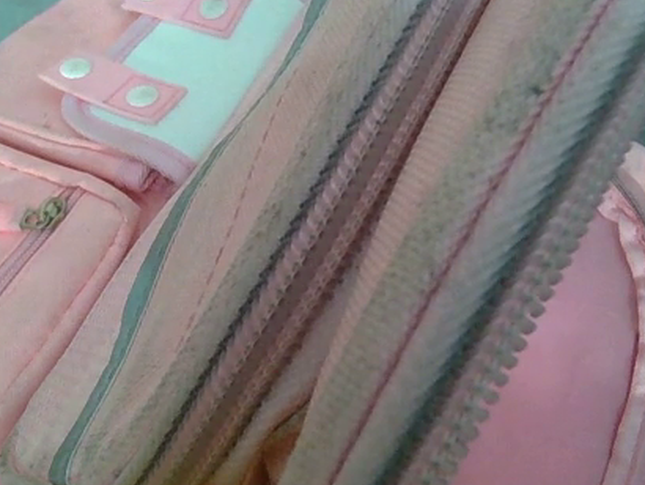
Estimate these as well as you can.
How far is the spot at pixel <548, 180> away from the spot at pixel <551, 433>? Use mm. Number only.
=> 215
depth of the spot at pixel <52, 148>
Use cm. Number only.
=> 23.6
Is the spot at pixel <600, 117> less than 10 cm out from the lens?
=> Yes.
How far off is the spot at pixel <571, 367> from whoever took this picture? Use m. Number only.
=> 0.260
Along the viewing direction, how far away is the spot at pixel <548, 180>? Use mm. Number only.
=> 56
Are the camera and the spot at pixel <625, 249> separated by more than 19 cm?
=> Yes.
